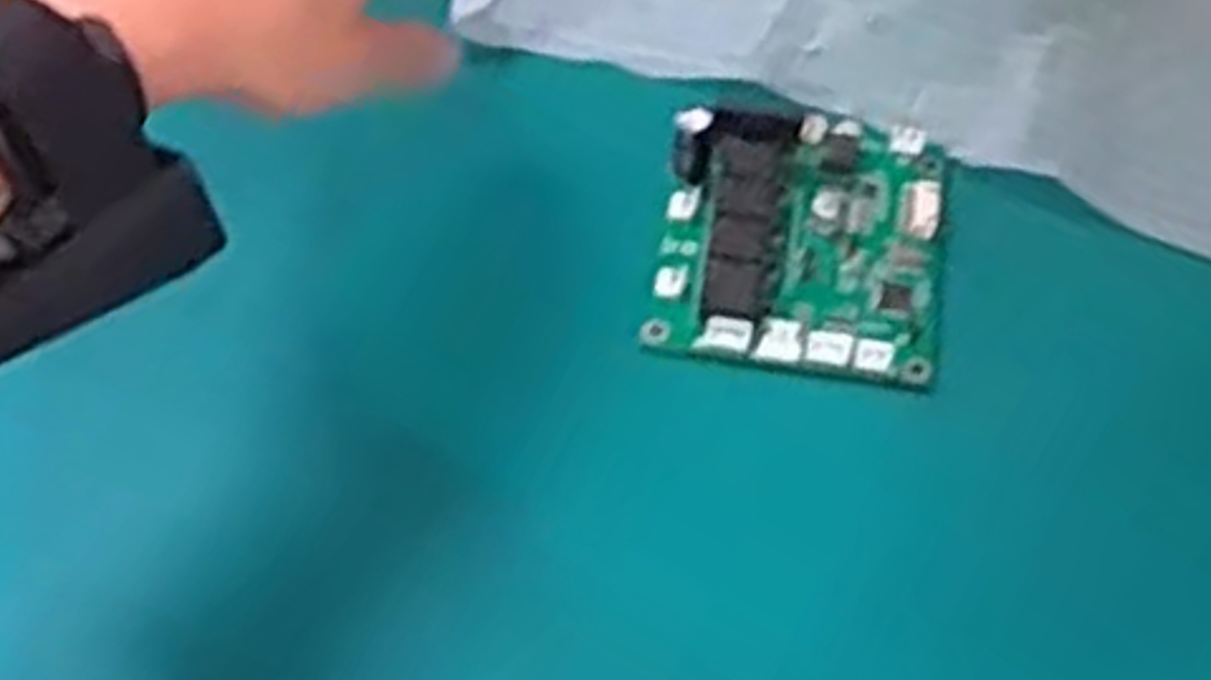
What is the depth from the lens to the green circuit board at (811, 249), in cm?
52.1
